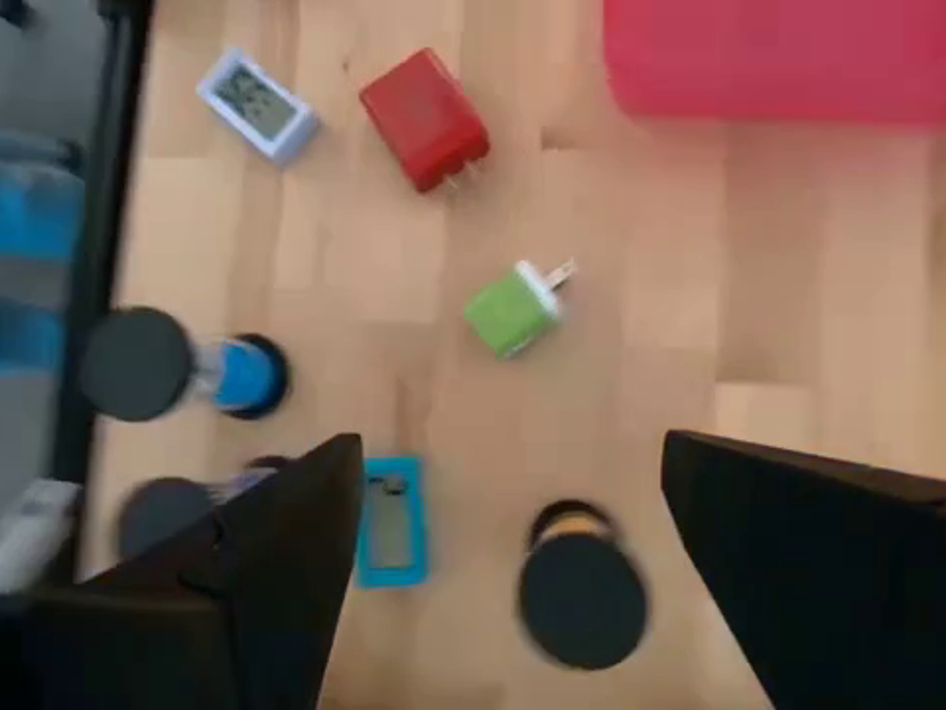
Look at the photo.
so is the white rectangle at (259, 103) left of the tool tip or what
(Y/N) Y.
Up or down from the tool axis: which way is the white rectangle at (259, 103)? up
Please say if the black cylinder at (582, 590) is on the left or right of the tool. right
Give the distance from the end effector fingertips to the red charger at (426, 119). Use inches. 9.7
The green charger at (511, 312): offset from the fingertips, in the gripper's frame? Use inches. right: 0.4, down: 1.2, forward: 7.4
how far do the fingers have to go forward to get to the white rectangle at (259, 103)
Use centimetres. 27.5
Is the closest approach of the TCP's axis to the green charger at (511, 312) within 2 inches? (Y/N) Y.
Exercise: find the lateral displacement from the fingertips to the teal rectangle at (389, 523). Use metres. left: 0.047
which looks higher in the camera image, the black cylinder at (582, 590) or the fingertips The fingertips.
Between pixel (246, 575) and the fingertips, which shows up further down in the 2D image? Pixel (246, 575).
